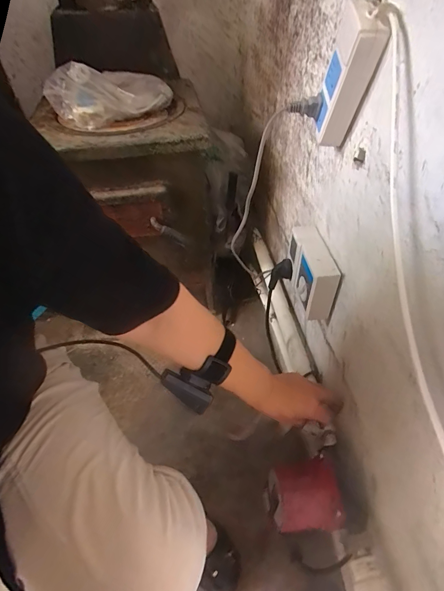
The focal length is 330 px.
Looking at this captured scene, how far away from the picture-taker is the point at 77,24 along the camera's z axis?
78.8 cm

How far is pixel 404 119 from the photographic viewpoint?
292 mm

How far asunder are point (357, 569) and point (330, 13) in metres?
0.668

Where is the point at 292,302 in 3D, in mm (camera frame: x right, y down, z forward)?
(150, 16, 694)

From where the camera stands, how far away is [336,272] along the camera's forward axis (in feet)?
1.493

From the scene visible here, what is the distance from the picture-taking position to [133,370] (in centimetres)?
89.5

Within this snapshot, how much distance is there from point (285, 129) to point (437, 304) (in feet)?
1.571

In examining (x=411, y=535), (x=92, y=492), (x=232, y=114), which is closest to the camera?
(x=92, y=492)

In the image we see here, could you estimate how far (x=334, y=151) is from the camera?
43.5cm

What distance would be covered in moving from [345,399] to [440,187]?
0.312 m

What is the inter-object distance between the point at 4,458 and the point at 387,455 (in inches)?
15.77

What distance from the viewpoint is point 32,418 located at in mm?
356

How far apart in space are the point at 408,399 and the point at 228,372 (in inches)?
7.75

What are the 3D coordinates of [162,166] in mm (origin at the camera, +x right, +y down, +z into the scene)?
(-115, -254, 671)

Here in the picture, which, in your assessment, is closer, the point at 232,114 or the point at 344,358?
the point at 344,358

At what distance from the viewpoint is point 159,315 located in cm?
35.1

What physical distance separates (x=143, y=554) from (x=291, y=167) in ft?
1.995

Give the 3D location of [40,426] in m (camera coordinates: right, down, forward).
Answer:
(-0.182, 0.133, 0.347)

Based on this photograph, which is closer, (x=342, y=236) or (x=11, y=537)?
(x=11, y=537)

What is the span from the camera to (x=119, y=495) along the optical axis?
0.937ft

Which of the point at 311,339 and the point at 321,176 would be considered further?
the point at 311,339

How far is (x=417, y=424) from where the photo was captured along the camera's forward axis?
0.315 meters

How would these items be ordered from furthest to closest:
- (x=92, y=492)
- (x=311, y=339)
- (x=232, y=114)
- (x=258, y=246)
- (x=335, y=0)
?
(x=232, y=114) > (x=258, y=246) > (x=311, y=339) > (x=335, y=0) > (x=92, y=492)
